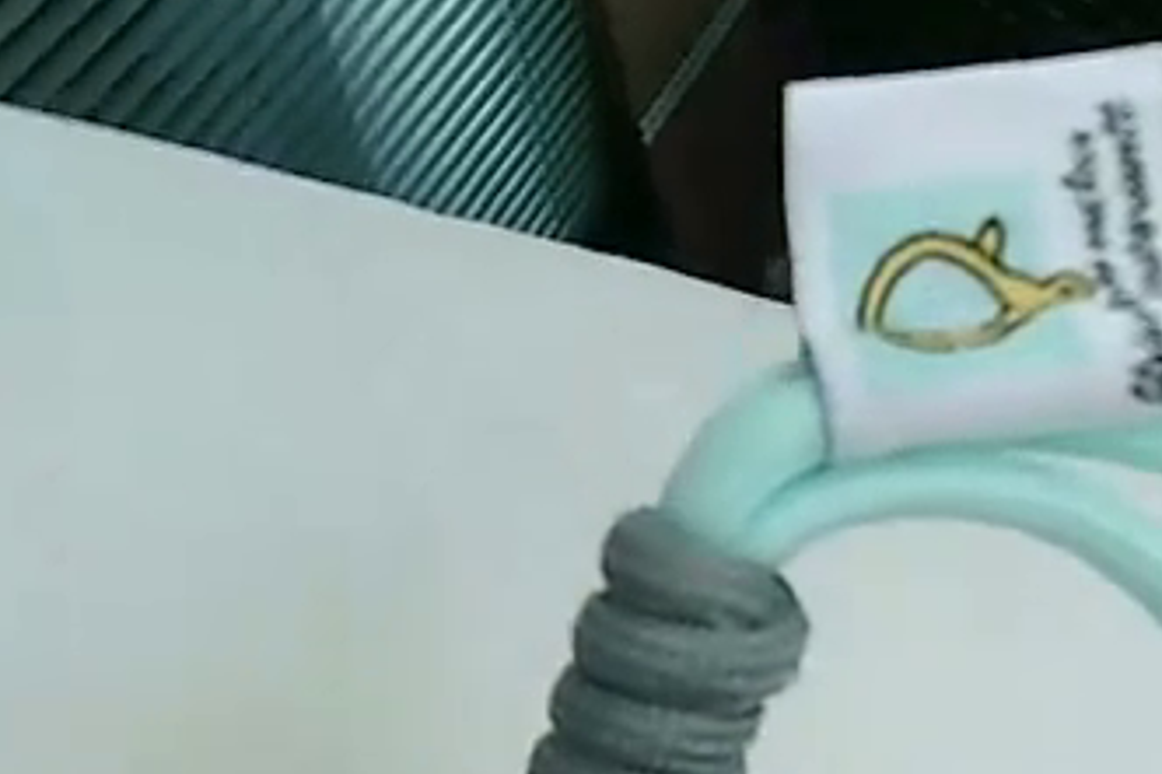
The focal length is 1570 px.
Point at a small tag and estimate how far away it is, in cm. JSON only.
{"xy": [999, 278], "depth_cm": 11.4}
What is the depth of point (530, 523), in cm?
46.1
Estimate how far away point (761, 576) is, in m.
0.123
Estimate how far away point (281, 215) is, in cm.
54.5
